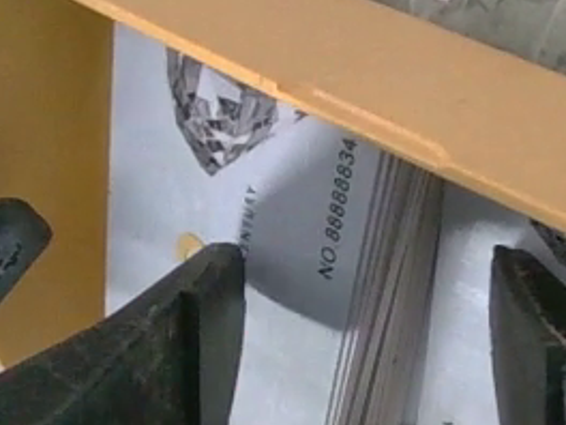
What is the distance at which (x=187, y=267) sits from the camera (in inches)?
5.44

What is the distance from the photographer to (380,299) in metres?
0.146

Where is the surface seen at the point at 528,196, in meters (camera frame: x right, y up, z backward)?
(0.026, 0.002, -0.098)

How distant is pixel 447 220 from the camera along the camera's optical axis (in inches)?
6.01

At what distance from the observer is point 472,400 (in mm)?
165

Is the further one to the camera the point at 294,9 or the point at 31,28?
the point at 31,28

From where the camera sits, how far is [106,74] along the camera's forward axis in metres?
0.173

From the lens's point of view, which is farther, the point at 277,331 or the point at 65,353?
the point at 277,331

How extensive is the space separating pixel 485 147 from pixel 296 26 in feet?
0.129

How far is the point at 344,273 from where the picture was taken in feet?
0.462

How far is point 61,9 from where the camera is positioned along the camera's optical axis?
0.164 meters

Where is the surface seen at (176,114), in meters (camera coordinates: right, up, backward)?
(-0.017, 0.016, -0.153)

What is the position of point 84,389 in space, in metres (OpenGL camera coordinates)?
(-0.018, -0.016, -0.091)

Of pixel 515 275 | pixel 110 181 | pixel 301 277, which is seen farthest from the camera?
pixel 110 181

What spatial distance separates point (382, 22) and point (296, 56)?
0.020 metres

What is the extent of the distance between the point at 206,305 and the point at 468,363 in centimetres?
5.6

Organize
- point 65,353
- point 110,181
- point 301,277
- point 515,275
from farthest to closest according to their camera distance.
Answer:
point 110,181 → point 301,277 → point 515,275 → point 65,353

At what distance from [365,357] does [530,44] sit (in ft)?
0.184

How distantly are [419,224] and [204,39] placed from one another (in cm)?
4.5

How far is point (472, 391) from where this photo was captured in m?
0.164

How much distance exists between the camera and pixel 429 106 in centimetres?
11.5

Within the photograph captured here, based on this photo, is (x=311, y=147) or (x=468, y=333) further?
(x=468, y=333)

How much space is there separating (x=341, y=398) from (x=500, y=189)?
2.55 inches
